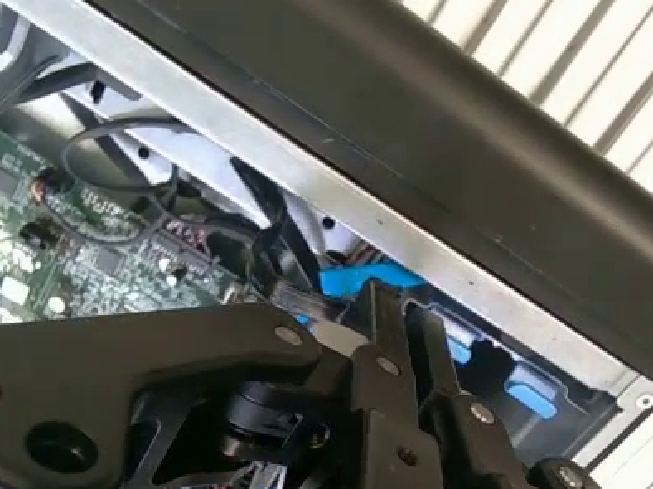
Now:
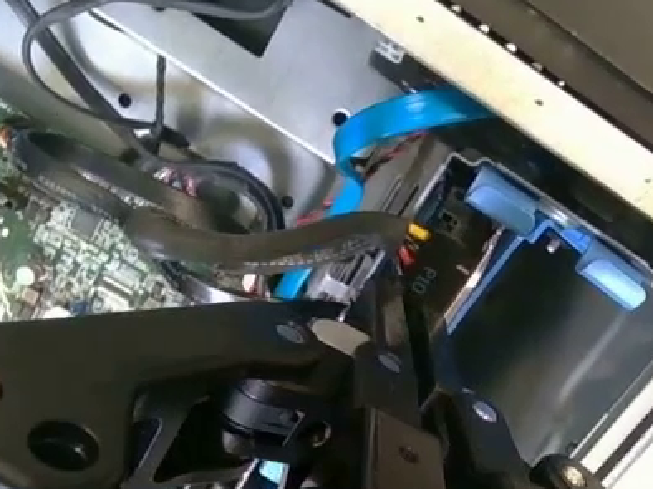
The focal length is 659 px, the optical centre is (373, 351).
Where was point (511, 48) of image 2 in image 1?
[449, 244]
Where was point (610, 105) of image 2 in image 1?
[524, 286]
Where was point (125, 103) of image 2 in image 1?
[143, 156]
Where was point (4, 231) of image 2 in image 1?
[37, 263]
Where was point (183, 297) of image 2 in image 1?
hidden
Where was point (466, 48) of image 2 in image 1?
[415, 243]
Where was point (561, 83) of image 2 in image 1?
[486, 269]
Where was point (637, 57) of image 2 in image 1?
[544, 255]
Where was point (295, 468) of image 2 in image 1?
on the gripper
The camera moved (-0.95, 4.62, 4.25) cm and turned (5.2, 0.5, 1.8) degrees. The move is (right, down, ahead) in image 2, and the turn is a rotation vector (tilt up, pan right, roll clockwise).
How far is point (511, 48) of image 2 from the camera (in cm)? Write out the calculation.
In image 1: (449, 244)
Lens distortion: small
Corrected for the turn = (449, 244) rotated by (-5.2, -0.5, -1.8) degrees = (440, 303)
Parallax in y = 303 − 48 = 255 px
Pixels from centre = 303 − 351 = -48 px
Depth = (focal length × move down − pixels from centre × move ahead) ÷ parallax = (659 × 4.62 − (-48) × 4.25) ÷ 255 = (3044.58 − (-204)) ÷ 255 = 3248.58 ÷ 255 = 12.7 cm
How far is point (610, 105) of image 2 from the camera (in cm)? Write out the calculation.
In image 1: (524, 286)
Lens distortion: small
Corrected for the turn = (524, 286) rotated by (-5.2, -0.5, -1.8) degrees = (516, 341)
Parallax in y = 341 − 105 = 236 px
Pixels from centre = 341 − 351 = -10 px
Depth = (focal length × move down − pixels from centre × move ahead) ÷ parallax = (659 × 4.62 − (-10) × 4.25) ÷ 236 = (3044.58 − (-42.5)) ÷ 236 = 3087.08 ÷ 236 = 13.1 cm
